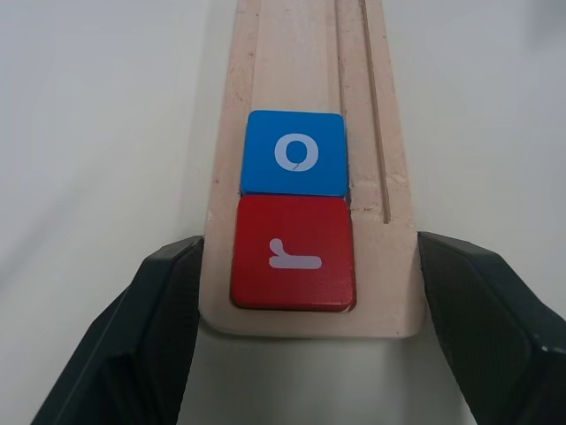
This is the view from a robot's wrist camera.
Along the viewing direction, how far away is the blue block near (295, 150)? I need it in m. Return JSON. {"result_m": 0.102}
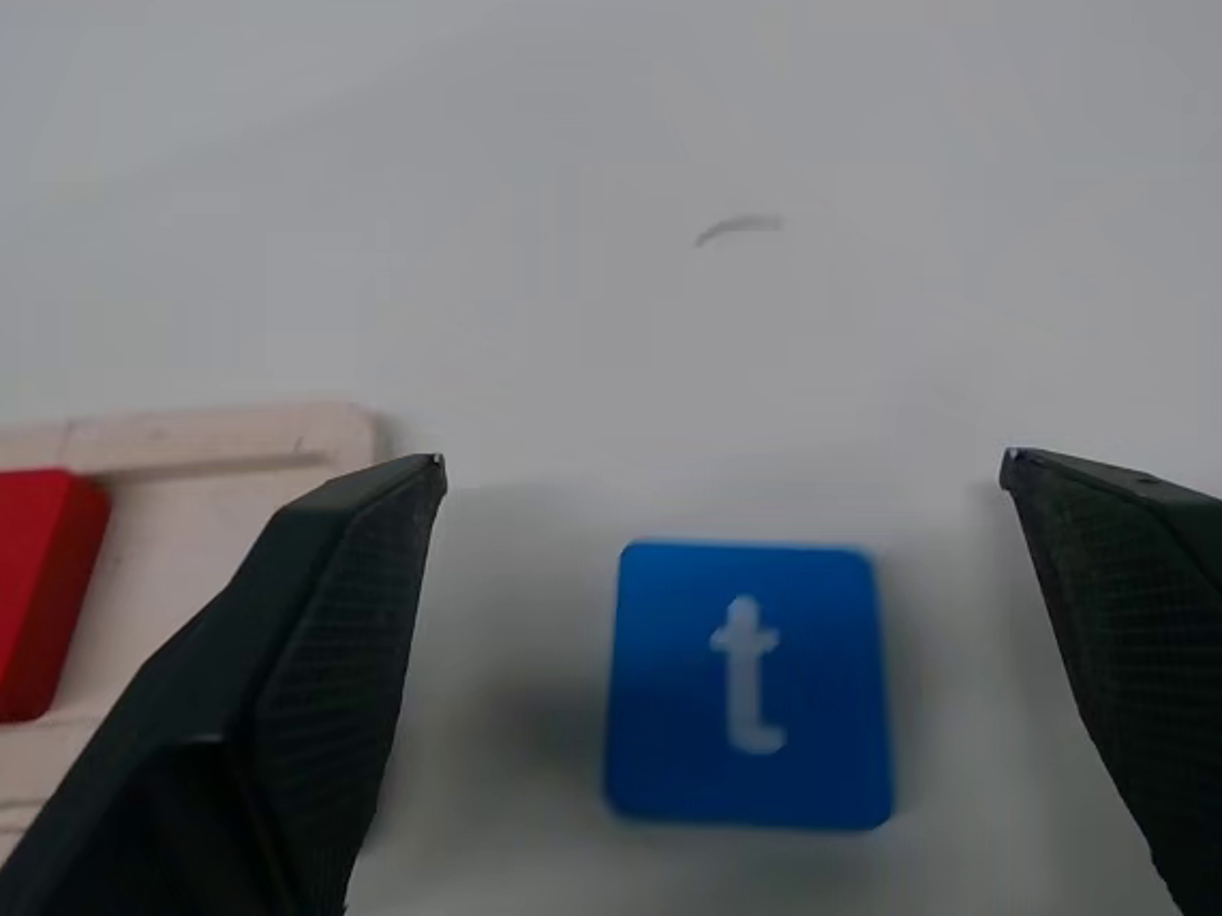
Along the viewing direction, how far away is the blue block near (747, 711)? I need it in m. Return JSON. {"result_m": 0.091}
